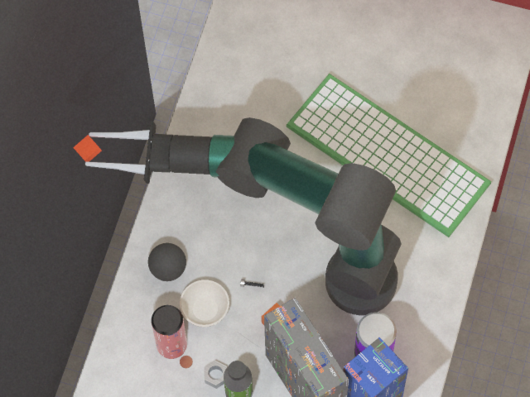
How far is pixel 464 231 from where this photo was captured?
3145 mm

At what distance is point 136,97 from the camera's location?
4.025m

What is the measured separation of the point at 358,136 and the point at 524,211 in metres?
1.087

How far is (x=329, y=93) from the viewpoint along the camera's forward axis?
323.6 centimetres

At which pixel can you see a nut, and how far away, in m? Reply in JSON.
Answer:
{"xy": [211, 367], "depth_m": 3.035}

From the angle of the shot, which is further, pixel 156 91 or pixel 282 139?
pixel 156 91

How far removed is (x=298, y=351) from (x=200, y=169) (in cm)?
40.0

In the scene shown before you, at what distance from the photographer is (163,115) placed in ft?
14.093

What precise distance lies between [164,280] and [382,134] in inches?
18.75

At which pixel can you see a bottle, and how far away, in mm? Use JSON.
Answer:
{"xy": [238, 380], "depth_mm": 2930}

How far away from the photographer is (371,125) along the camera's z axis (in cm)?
321.0

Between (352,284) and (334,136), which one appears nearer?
(352,284)

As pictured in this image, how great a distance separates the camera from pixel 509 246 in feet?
13.615

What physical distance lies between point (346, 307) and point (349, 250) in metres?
0.196

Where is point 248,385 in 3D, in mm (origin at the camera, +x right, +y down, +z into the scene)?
(-27, 308, 2951)

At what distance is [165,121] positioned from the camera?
14.070 feet

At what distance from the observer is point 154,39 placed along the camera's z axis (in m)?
4.377

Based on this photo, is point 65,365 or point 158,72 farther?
point 158,72

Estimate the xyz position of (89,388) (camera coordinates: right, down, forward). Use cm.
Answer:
(-29.8, 32.3, 304.1)
